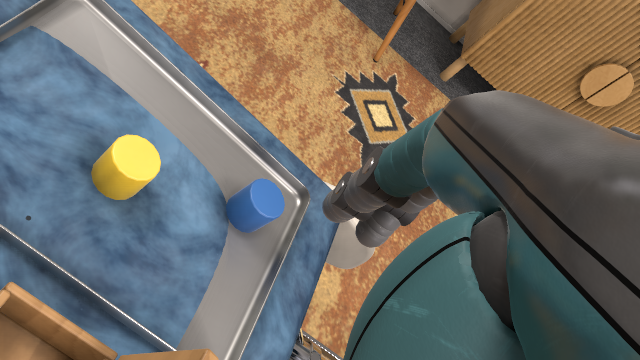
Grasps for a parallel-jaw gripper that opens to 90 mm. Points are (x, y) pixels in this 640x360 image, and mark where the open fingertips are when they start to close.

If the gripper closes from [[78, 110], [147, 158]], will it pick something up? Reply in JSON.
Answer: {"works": false, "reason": "slips"}

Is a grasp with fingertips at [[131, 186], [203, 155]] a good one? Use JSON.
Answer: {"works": false, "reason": "finger_hits_object"}

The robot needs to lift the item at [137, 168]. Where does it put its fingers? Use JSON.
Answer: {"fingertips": [[89, 145], [148, 200]]}

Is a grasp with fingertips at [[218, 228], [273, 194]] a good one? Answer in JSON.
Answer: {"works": true}

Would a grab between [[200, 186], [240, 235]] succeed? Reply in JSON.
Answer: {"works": false, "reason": "slips"}

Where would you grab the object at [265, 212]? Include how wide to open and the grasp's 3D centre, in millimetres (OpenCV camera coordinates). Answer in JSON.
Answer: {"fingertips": [[230, 182], [265, 238]], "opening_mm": 62, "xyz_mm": [-67, 29, 502]}

